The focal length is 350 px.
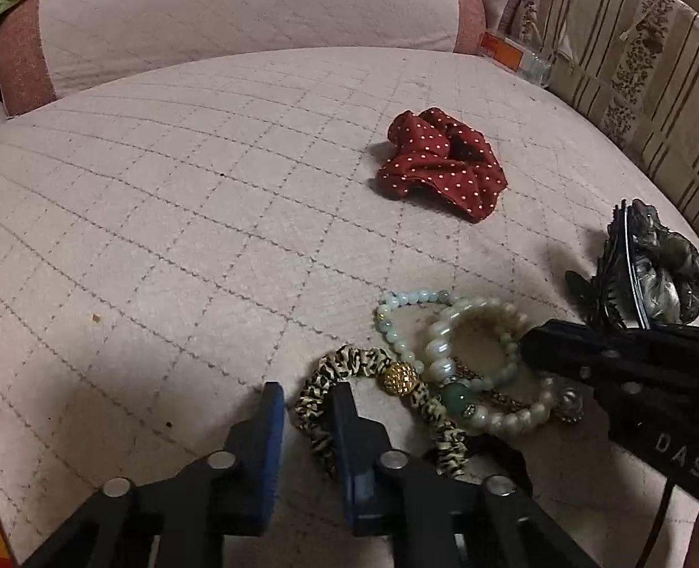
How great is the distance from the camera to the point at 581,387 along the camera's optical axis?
0.142 metres

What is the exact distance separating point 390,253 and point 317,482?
0.368 ft

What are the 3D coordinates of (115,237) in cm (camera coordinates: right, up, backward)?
(-11.9, 2.6, -14.8)

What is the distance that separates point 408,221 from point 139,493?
0.571 ft

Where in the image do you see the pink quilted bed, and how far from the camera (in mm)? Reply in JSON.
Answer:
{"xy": [143, 244], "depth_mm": 148}

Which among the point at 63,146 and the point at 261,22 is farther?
the point at 261,22

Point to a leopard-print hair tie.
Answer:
(449,438)

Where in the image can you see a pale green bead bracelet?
(416, 297)

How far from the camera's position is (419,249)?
0.582 ft

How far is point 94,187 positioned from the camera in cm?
16.7

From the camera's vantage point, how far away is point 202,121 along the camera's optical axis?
0.222 metres

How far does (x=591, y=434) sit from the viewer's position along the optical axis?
128 millimetres

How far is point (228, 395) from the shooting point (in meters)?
0.116

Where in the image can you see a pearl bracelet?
(441, 351)

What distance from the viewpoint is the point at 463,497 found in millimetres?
64

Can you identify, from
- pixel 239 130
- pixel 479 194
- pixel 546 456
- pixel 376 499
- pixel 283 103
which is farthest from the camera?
pixel 283 103

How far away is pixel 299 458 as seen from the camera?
107 millimetres

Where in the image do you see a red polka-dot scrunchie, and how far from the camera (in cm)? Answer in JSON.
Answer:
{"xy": [441, 171], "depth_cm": 18.7}

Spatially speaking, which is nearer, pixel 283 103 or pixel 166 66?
pixel 283 103

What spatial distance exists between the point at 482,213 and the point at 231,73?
27.6 centimetres

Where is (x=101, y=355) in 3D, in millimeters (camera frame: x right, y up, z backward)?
(-101, -28, -112)

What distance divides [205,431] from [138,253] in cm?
9.3
